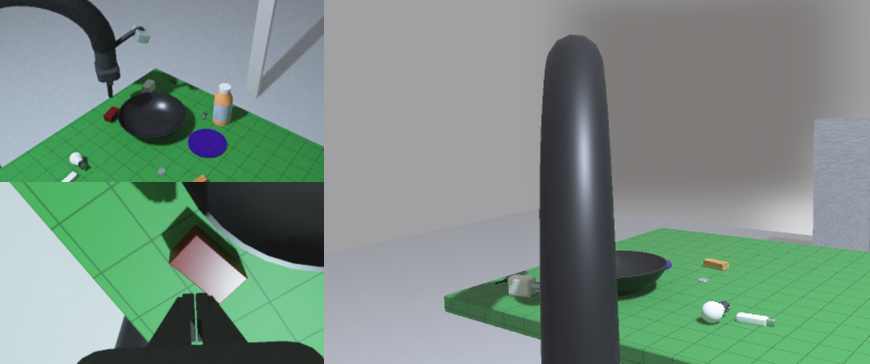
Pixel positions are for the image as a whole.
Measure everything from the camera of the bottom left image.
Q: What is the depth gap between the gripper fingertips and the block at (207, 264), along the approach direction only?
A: 48 millimetres
